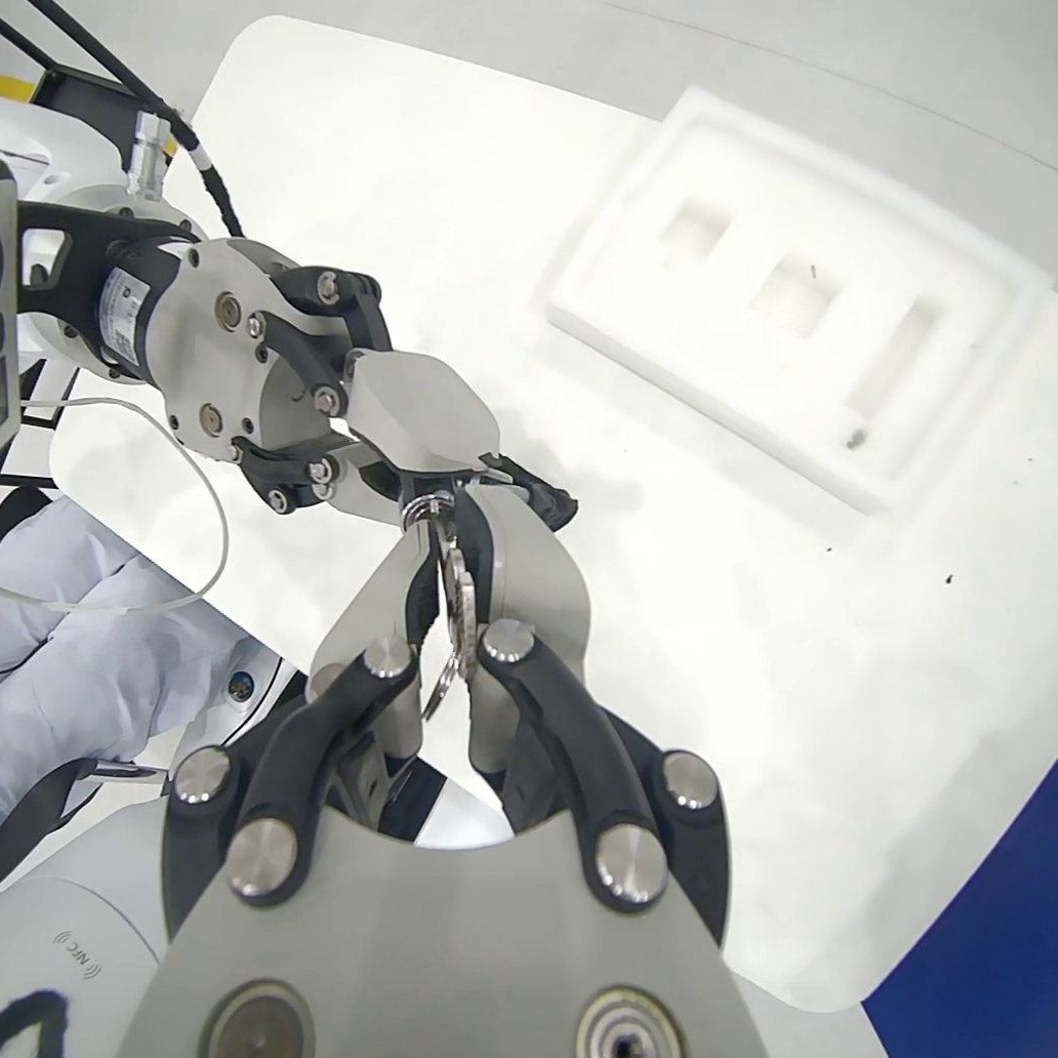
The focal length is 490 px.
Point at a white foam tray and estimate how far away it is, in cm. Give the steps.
Pixel: (770, 280)
Edge pixels: (720, 422), (872, 172)
Span in pixels = √((872 - 720)² + (422 - 172)²) = 293 px
Actual span ≈ 22.0 cm
Depth = focal length × actual span / span in pixels = 490 × 22.0 / 293 = 36.8 cm
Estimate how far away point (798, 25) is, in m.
0.903
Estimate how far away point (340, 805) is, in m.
0.073
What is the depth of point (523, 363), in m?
0.439
